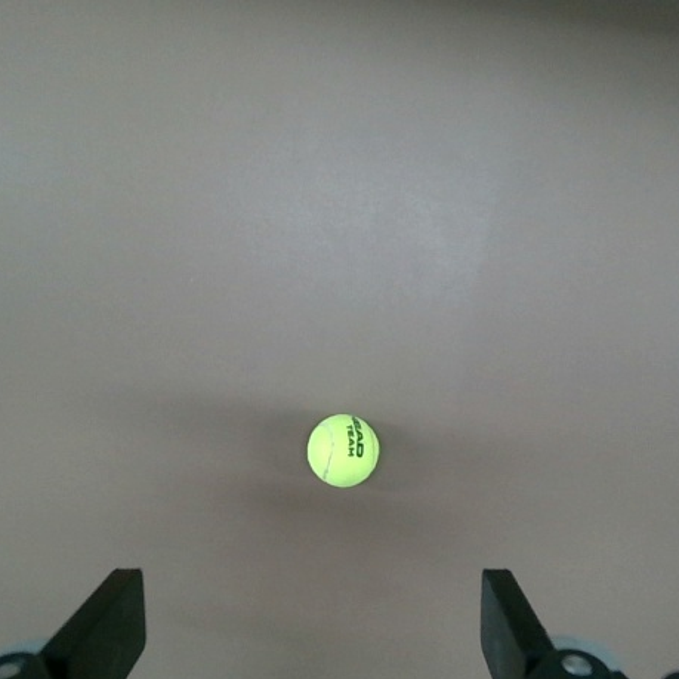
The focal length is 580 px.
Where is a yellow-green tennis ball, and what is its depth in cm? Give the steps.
Position in the image: (343, 444)
Edge pixels: (343, 414), (343, 487)
Apparent size = 487 - 414 = 73 px
True size ≈ 6.5 cm
Distance from the camera = focal length × true size / apparent size = 580 × 6.5 / 73 = 51.6 cm
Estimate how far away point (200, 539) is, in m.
0.577
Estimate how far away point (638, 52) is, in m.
0.520
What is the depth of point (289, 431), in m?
0.565
